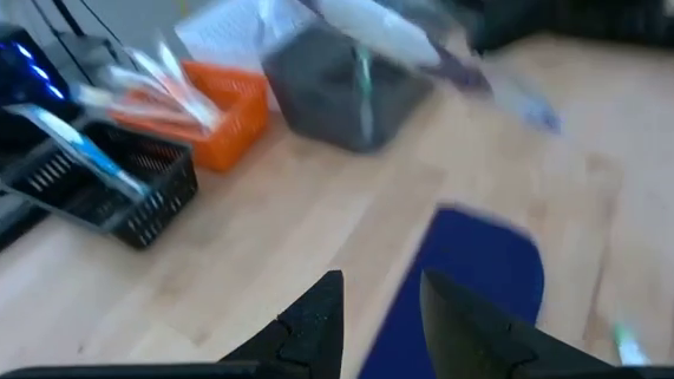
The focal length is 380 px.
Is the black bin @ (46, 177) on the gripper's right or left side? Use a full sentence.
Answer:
To grasp the black bin @ (46, 177), the jaws have to slide left.
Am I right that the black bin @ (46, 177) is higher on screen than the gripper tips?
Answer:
Yes.
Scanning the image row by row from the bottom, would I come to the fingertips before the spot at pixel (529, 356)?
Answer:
No.
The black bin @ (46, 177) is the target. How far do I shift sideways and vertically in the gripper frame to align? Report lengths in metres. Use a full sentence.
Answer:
In the gripper frame, pointing the fingers straight at the black bin @ (46, 177) calls for a shift of 0.309m to the left and 0.037m down.
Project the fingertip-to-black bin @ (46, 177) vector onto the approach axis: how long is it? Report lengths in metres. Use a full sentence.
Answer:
Measured along the approach axis, the fingertips are short of the black bin @ (46, 177) by 0.271m.
